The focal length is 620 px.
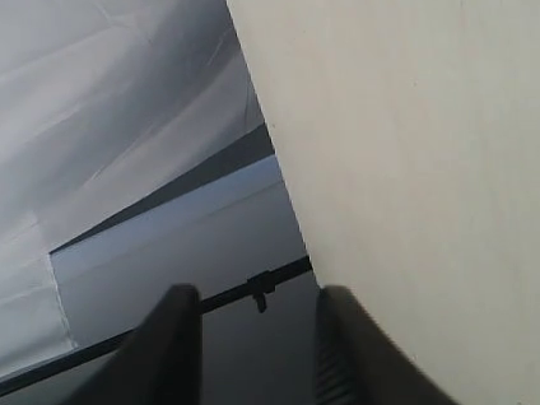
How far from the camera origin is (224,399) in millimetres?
1371

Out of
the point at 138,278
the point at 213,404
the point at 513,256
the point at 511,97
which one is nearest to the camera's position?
the point at 511,97

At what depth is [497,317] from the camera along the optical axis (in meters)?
0.386

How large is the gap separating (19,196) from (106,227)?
0.642 ft

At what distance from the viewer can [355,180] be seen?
1.692ft

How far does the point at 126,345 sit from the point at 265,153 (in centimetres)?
101.7

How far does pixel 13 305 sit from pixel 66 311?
7.7cm

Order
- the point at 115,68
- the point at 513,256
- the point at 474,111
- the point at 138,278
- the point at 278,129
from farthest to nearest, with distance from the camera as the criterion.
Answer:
the point at 138,278
the point at 115,68
the point at 278,129
the point at 513,256
the point at 474,111

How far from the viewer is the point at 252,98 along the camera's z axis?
100.7 centimetres

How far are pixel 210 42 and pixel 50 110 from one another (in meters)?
0.245

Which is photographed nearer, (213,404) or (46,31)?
(46,31)

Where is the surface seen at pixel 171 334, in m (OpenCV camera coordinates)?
(-0.015, 0.020, 0.096)

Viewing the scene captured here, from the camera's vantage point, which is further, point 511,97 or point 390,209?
point 390,209

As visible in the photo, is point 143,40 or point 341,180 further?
point 143,40

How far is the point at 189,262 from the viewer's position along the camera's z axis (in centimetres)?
119.4

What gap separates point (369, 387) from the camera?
0.084m

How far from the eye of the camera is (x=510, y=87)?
27.4cm

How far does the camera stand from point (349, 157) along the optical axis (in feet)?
1.671

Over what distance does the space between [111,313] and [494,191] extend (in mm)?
864

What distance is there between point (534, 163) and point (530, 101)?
31 millimetres

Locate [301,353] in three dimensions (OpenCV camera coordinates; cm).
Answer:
(6.8, 33.2, 141.5)

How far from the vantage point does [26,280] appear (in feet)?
3.065

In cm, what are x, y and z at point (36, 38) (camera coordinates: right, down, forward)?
(-28.5, -20.0, 75.1)
